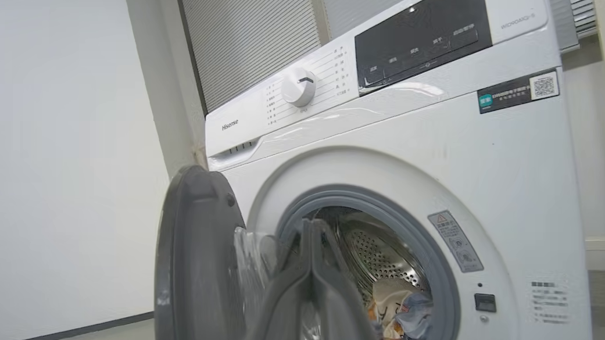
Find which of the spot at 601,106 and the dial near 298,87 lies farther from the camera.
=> The spot at 601,106 is deeper.
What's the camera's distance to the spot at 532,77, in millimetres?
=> Somewhere near 258 mm.
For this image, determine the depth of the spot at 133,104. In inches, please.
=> About 55.0 in from the camera.
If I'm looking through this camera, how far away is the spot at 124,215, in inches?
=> The depth is 55.0 in.
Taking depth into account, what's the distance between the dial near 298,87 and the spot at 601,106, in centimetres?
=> Roughly 90.7 cm in a straight line.
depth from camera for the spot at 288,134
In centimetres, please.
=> That's 44.6 cm.
